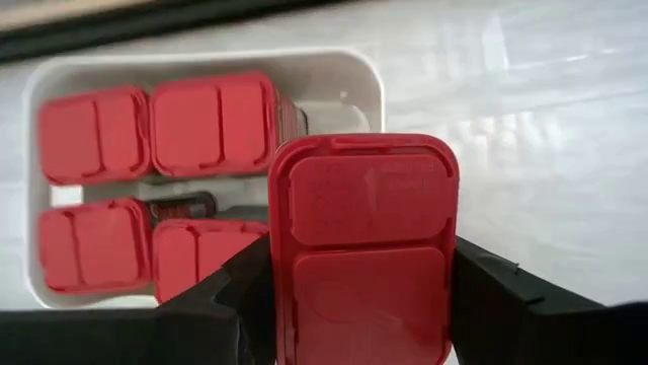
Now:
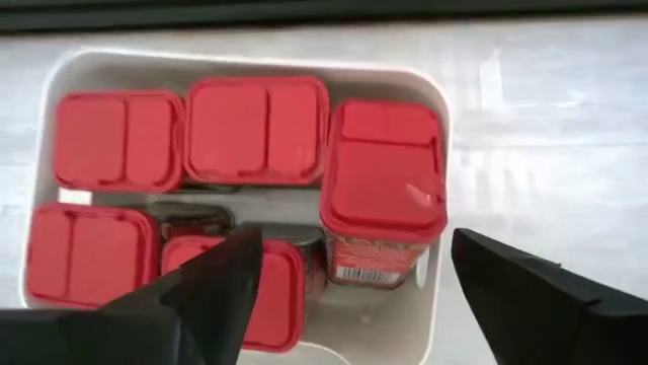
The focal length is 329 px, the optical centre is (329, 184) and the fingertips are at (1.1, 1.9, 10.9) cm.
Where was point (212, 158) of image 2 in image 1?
[175, 155]
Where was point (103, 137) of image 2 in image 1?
[81, 136]
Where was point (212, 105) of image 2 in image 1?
[171, 105]
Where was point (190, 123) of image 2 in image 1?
[154, 122]
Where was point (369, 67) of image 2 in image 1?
[318, 53]
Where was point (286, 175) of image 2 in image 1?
[240, 164]
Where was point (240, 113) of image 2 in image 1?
[196, 109]
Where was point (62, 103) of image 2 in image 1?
[42, 110]
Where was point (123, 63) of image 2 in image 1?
[94, 70]
